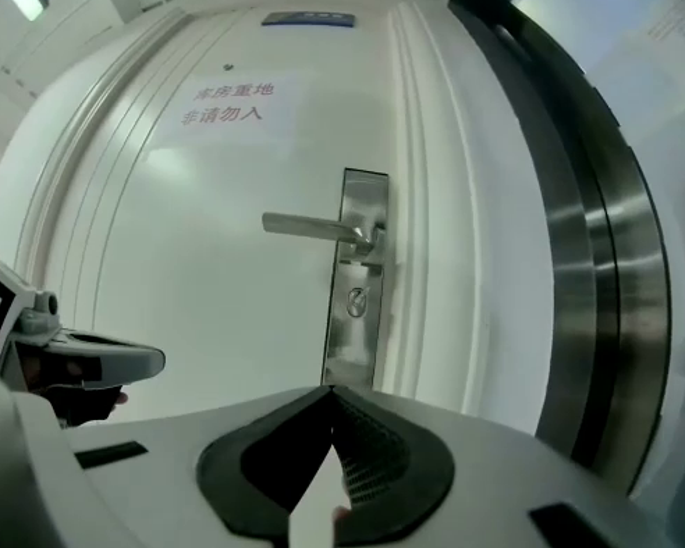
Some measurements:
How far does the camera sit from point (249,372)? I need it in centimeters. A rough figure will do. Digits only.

25

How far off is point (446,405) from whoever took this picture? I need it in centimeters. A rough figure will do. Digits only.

22

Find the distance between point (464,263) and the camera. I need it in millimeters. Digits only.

249

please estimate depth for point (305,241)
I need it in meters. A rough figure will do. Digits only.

0.29

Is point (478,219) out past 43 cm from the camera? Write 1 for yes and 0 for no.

0

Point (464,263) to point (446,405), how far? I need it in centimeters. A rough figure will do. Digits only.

18

